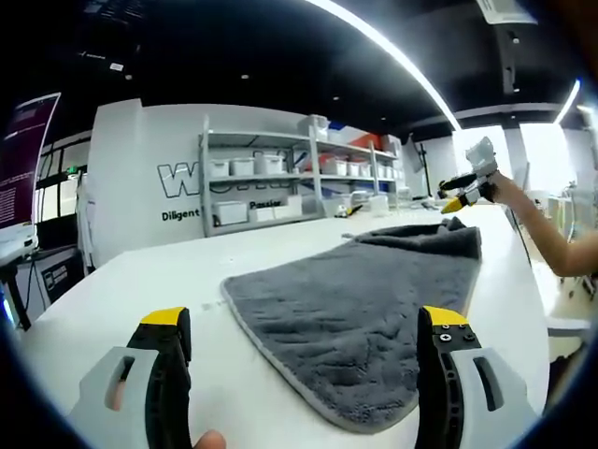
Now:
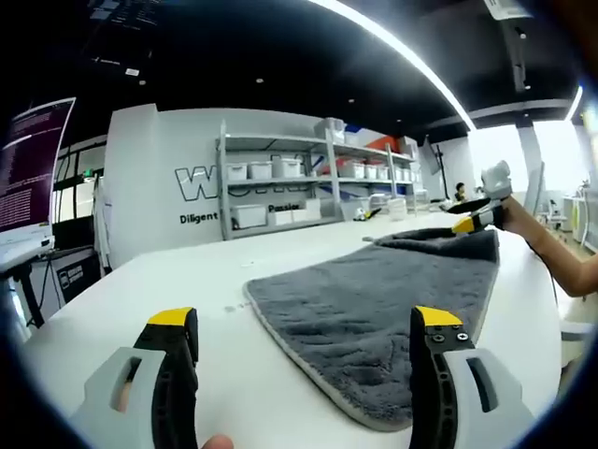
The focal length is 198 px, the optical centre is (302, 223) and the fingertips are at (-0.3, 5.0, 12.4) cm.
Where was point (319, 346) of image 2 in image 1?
[293, 345]
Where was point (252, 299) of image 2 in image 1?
[229, 297]
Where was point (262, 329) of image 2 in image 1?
[237, 327]
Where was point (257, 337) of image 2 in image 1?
[233, 335]
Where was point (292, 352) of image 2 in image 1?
[266, 350]
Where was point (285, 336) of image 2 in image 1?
[260, 334]
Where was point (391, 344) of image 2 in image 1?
[366, 343]
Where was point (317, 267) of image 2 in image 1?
[295, 264]
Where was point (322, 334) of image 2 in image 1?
[298, 333]
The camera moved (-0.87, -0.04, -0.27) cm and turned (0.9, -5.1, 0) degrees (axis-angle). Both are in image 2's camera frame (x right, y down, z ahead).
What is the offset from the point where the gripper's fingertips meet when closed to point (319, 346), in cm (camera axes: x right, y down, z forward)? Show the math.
Same point in image 1: (293, 345)
Lens distortion: too large to triangulate
Depth by eye: about 14.7 cm
Right of the camera: about 1.4 cm
Down from the camera: about 10.6 cm
From the fingertips = (right, down, depth) - fingertips = (1.4, 10.6, 14.7) - (-0.3, 5.0, 12.4) = (1.7, 5.6, 2.3) cm
Would closing now pinch that exact spot? no
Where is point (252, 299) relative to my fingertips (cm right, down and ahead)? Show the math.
Same point in image 1: (229, 297)
Lens distortion: small
With the camera's turn undone = (229, 297) rotated by (-0.9, 5.1, 0) degrees = (248, 298)
Shift in x = 248 - 252 = -4 px, too small to triangulate
Depth by eye: about 25.7 cm
Right of the camera: about -7.0 cm
Down from the camera: about 10.7 cm
From the fingertips = (right, down, depth) - fingertips = (-7.0, 10.7, 25.7) - (-0.3, 5.0, 12.4) = (-6.7, 5.7, 13.3) cm
Would closing now pinch that exact spot? no
